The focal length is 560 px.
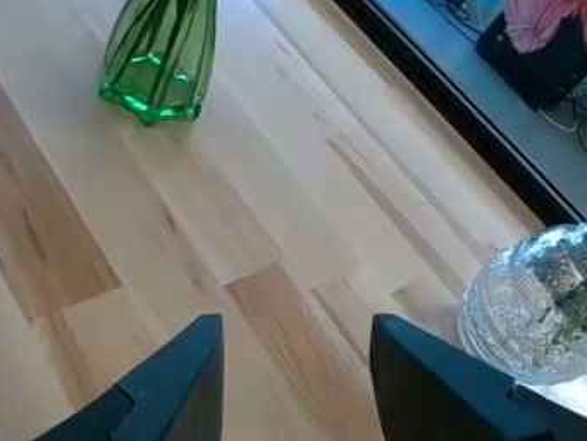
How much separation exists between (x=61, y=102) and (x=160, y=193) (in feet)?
0.246

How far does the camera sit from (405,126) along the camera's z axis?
43.3 cm

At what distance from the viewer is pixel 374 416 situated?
0.849 feet

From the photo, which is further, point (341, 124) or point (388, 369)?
point (341, 124)

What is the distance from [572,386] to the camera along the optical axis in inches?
13.13

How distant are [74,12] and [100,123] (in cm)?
9.6

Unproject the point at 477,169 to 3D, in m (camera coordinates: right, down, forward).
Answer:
(0.140, -0.038, 0.442)

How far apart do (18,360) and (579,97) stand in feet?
10.691

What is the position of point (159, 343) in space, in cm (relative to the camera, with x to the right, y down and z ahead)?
(-5.7, 5.2, 23.3)

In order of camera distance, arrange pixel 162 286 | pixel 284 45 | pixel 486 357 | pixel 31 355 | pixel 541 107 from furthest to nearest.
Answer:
pixel 541 107
pixel 284 45
pixel 486 357
pixel 162 286
pixel 31 355

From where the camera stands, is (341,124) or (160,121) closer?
(160,121)

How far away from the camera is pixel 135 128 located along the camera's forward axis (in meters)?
0.305

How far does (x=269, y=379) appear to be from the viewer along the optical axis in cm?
24.5

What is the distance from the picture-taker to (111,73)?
300 mm

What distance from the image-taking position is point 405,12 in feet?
9.289

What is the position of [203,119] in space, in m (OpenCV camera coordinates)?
(-0.054, -0.060, 0.336)

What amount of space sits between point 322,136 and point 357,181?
4.0 cm

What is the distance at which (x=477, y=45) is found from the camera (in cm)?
289.6

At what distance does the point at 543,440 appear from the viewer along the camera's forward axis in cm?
6.2

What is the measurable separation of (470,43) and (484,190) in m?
2.751

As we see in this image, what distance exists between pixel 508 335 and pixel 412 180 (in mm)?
142

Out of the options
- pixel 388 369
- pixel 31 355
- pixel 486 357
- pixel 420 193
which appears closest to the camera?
pixel 388 369

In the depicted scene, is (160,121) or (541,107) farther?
(541,107)
